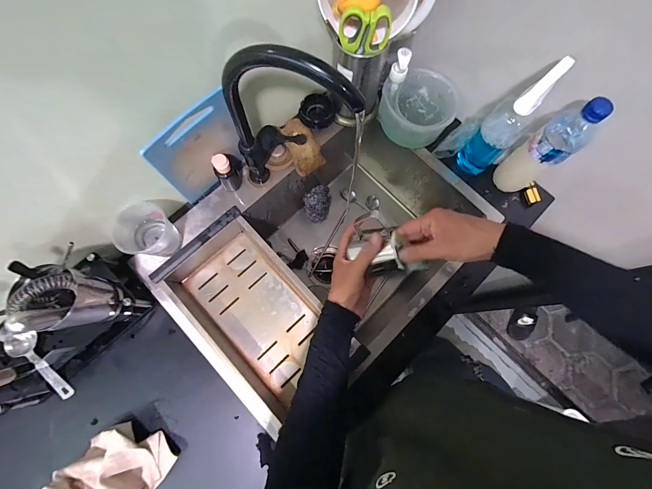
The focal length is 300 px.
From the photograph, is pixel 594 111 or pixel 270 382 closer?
pixel 594 111

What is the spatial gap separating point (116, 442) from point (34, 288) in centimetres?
26.0

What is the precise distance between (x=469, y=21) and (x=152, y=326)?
822mm

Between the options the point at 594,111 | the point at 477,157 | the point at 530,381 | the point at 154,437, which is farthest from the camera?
the point at 530,381

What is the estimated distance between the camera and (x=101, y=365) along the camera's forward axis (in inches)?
21.02

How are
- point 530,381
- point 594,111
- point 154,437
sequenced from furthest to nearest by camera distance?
point 530,381 → point 154,437 → point 594,111

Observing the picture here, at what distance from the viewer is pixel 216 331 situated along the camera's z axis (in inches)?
23.37

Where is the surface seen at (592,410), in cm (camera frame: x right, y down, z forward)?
(134.0, 83.3, 152.5)

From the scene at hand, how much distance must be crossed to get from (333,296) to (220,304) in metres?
0.281

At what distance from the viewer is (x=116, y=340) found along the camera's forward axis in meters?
0.548

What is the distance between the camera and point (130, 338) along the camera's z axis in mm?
539

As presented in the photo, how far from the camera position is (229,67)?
1.207 ft

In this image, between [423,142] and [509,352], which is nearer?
[423,142]

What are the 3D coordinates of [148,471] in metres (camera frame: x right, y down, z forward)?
(-0.278, 0.355, 0.475)

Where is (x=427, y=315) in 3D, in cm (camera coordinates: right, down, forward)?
(20.5, 14.4, 61.6)

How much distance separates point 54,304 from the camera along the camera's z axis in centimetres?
43.2

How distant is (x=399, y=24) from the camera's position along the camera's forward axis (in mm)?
483

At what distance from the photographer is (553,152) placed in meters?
0.492

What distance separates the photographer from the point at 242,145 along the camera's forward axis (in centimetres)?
50.7

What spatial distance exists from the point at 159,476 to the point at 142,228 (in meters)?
0.408

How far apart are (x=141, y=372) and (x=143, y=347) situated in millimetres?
44

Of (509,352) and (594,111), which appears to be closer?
(594,111)

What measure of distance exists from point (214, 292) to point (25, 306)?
27.8cm
